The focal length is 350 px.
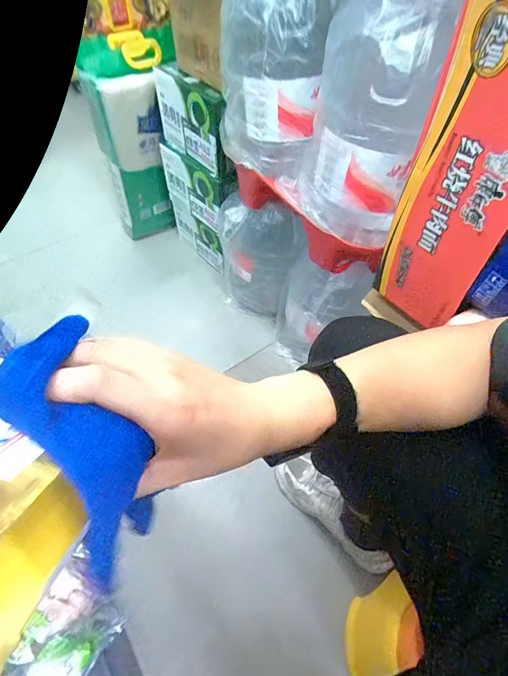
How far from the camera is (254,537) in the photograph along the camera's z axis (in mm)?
754

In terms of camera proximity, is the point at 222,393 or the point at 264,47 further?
the point at 264,47

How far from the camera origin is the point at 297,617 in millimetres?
692

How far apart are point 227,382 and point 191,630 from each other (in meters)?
0.658

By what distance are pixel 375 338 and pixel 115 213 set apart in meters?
1.251

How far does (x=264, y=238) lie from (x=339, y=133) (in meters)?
0.350

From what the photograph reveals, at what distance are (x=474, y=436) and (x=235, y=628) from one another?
63.8 cm

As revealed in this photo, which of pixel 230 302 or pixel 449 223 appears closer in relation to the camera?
pixel 449 223

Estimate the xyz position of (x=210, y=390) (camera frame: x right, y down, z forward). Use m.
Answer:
(-0.030, 0.037, 0.245)

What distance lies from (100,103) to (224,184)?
384 mm

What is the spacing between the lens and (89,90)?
2.876ft

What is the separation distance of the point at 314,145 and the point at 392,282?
26.4 cm

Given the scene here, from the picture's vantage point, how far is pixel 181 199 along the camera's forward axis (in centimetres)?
108.6

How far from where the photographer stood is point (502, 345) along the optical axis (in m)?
0.306

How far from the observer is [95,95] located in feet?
2.903

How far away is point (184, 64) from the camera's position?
2.648 ft

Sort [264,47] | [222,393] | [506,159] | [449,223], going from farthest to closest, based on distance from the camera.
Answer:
[264,47] → [449,223] → [506,159] → [222,393]

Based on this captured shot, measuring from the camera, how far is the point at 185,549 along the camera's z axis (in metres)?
0.728

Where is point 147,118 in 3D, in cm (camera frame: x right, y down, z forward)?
(-29.1, -60.5, 96.9)

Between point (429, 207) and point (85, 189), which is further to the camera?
point (85, 189)

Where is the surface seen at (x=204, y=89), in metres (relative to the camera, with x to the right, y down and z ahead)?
(-0.107, -0.541, 0.766)

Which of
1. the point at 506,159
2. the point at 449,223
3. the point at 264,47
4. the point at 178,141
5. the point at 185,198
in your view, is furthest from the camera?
the point at 185,198

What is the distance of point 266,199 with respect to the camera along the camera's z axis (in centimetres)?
78.3
